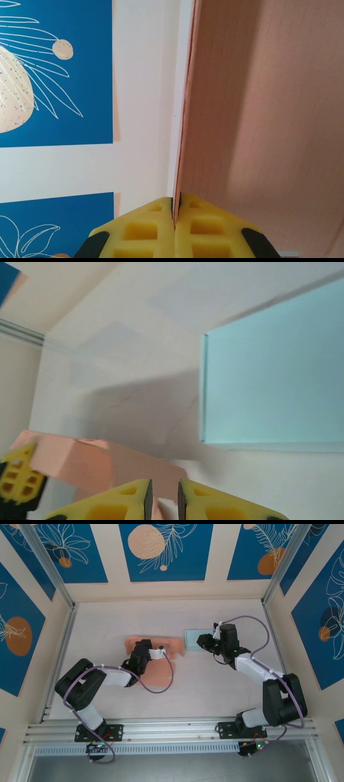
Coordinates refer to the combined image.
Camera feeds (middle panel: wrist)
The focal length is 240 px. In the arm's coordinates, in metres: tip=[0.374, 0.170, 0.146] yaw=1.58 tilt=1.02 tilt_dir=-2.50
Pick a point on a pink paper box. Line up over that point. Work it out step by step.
Pink paper box: at (91, 460)
Going straight down, the gripper lands at: (282, 484)
Gap right in the image ≈ -0.120 m
Gap up in the image ≈ 0.019 m
Image right, in the arm's axes = (cos(yaw), sin(yaw)) = (cos(1.58), sin(1.58)) = (-0.009, 1.000)
Image up, in the arm's axes = (-sin(yaw), cos(yaw)) = (-1.000, -0.009)
Move = gap right · image right + gap up · image up = -0.120 · (-0.009, 1.000) + 0.019 · (-1.000, -0.009) = (-0.018, -0.120) m
Goal = tip + move = (0.374, 0.170) + (-0.018, -0.120) = (0.356, 0.050) m
Distance to move = √((-0.018)² + (-0.120)²) = 0.121 m
Lined up before the move (within 0.02 m)? 0.121 ≥ 0.02, so no
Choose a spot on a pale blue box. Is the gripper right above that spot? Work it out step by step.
Pale blue box: at (277, 376)
Going straight down, the gripper lands at: (282, 484)
Gap right in the image ≈ 0.021 m, after correcting for the viewing angle (in raw pixels, the point is left of the landing spot)
Gap up in the image ≈ 0.072 m
Image right, in the arm's axes = (cos(yaw), sin(yaw)) = (cos(1.58), sin(1.58)) = (-0.009, 1.000)
Image up, in the arm's axes = (-sin(yaw), cos(yaw)) = (-1.000, -0.009)
Move = gap right · image right + gap up · image up = 0.021 · (-0.009, 1.000) + 0.072 · (-1.000, -0.009) = (-0.072, 0.020) m
Goal = tip + move = (0.374, 0.170) + (-0.072, 0.020) = (0.302, 0.190) m
Distance to move = √((-0.072)² + 0.020²) = 0.075 m
Lined up (within 0.02 m)? 0.075 ≥ 0.02, so no
